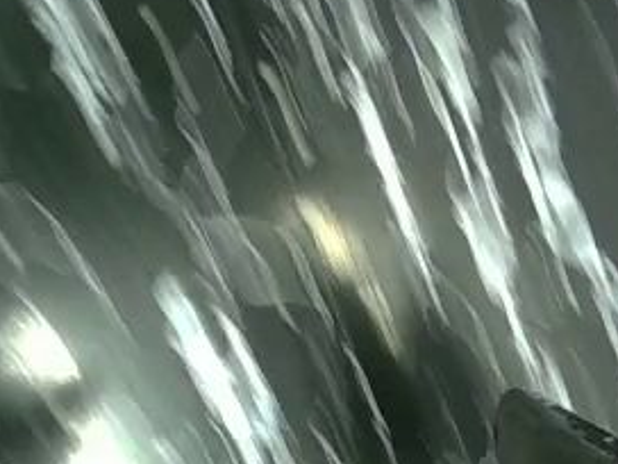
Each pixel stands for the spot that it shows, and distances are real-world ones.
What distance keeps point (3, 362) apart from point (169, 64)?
0.405 feet

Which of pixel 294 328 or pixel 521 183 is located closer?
pixel 294 328

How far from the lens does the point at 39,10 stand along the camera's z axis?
312 millimetres

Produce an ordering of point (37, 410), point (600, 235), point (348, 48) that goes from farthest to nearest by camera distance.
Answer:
point (600, 235)
point (348, 48)
point (37, 410)

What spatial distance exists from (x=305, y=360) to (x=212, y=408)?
4.1 cm

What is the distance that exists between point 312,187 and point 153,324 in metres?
0.083

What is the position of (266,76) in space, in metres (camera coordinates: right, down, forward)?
(-0.017, -0.059, 0.346)

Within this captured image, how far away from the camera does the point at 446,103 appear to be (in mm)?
381

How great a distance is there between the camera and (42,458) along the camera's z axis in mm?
289

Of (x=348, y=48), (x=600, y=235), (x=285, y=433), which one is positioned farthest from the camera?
(x=600, y=235)

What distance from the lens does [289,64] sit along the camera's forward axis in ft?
1.152

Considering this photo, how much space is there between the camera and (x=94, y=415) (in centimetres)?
29.8

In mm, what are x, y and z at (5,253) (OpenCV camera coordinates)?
(-103, 7, 294)

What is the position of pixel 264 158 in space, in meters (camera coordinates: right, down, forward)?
(-0.017, -0.028, 0.341)

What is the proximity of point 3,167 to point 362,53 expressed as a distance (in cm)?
15.1

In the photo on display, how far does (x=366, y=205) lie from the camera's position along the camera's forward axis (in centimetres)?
35.7

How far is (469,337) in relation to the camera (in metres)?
0.368

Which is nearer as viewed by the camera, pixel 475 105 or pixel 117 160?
pixel 117 160

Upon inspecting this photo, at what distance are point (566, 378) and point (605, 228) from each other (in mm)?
72

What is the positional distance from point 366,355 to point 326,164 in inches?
3.01

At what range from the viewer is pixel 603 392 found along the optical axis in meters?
0.395

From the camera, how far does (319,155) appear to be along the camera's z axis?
1.151 ft

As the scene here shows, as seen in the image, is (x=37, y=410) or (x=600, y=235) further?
(x=600, y=235)
